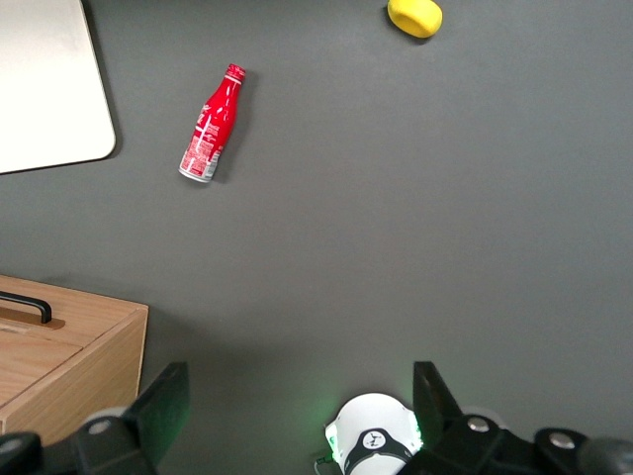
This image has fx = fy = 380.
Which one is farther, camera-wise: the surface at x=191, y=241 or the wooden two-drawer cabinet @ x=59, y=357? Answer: the surface at x=191, y=241
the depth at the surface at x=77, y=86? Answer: 62.2 centimeters
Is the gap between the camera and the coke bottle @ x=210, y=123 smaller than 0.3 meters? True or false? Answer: false
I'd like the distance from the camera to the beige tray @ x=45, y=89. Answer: 62.4 centimeters
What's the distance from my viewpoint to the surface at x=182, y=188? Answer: 65.5 centimeters
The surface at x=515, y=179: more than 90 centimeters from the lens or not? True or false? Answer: false
